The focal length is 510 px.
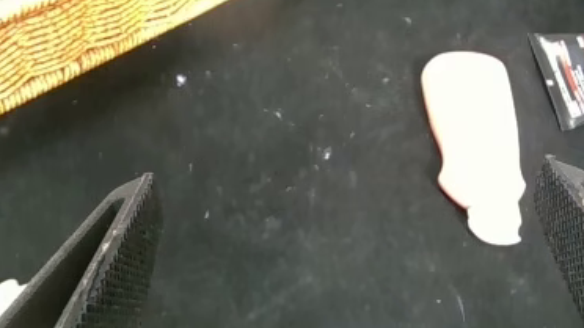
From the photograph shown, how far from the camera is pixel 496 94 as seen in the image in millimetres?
302

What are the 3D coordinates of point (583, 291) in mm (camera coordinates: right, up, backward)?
(59, -26, -99)

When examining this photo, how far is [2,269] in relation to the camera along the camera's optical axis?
0.223m

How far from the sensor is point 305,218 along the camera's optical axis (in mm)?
267

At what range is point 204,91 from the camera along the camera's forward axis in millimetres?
282

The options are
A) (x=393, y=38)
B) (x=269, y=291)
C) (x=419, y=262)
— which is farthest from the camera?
(x=393, y=38)

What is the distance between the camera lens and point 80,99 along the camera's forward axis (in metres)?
0.263

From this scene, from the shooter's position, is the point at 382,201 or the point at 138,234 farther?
the point at 382,201

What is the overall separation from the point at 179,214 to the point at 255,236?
0.039 metres

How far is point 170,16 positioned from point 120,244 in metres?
0.215

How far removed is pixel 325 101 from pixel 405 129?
0.052 m

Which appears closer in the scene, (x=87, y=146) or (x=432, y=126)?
(x=87, y=146)

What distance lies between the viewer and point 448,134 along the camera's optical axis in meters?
0.289

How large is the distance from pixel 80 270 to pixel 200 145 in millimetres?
183

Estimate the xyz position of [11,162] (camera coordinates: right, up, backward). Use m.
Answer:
(-0.132, 0.000, -0.242)

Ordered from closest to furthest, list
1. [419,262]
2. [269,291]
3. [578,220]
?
[578,220] → [269,291] → [419,262]

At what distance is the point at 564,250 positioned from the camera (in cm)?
10.6

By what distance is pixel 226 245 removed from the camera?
0.824 feet

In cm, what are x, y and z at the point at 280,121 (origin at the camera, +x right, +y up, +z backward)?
(-0.6, 2.3, -28.6)

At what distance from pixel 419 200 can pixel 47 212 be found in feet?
0.636

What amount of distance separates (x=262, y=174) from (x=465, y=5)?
0.659 ft

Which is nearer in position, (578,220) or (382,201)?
(578,220)

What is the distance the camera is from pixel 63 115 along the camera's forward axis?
0.846 ft
